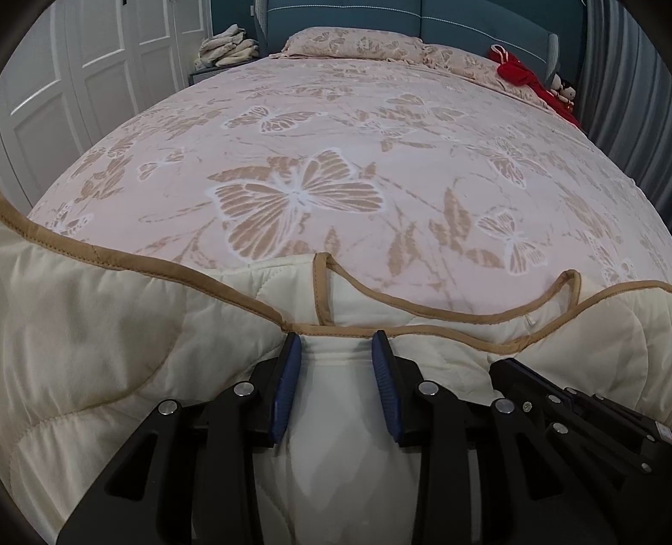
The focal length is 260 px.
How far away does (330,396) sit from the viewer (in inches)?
4.13

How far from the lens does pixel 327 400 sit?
0.340 feet

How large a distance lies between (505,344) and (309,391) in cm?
10.8

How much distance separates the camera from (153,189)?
7.62 inches

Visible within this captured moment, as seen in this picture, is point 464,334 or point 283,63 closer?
point 464,334

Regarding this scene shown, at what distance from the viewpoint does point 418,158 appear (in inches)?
9.11

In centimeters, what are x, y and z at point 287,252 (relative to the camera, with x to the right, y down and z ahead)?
(-2.9, -1.2, 15.1)

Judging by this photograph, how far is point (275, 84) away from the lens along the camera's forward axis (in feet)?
1.50

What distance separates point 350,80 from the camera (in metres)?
0.49

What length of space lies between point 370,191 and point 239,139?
172mm

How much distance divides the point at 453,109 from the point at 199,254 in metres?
0.49

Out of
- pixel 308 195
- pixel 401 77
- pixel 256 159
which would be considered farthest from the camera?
pixel 401 77

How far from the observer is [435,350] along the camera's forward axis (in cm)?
11.3

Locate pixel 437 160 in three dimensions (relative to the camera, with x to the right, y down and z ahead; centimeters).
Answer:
(10.2, -11.2, 23.2)

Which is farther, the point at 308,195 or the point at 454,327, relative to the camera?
the point at 308,195

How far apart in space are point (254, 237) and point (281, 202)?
0.124 ft

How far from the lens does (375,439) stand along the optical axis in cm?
9.1

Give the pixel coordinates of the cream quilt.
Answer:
(101,357)
